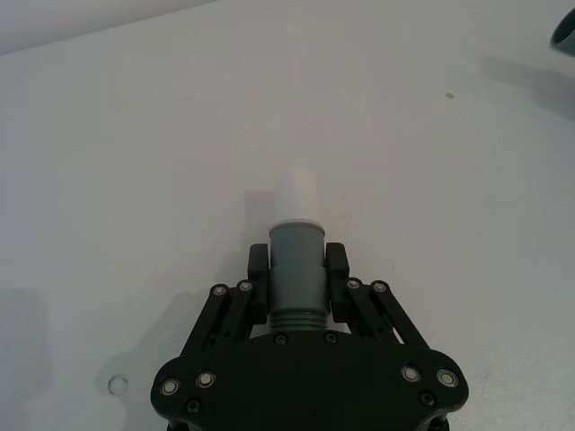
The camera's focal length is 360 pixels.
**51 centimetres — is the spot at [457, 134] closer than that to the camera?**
Yes

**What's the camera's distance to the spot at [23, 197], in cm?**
It's 19.7 centimetres away.

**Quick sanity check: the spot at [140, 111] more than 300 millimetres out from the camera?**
No

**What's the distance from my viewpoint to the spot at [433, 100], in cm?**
Depth: 25.8 centimetres.

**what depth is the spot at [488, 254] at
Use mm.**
Roughly 189 millimetres.

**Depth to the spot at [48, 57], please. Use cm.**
The depth is 26.6 centimetres.

